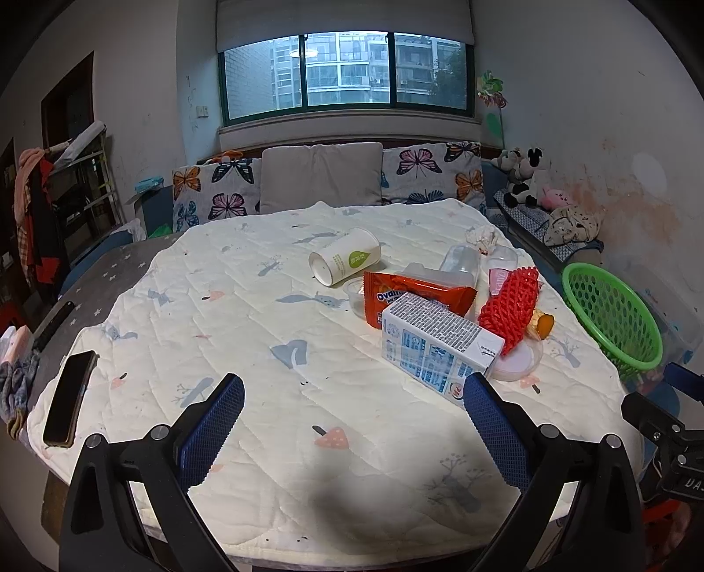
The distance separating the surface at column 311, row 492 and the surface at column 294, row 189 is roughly 122.7cm.
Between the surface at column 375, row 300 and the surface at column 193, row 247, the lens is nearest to the surface at column 375, row 300.
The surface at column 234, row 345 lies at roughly 30.3cm from the camera.
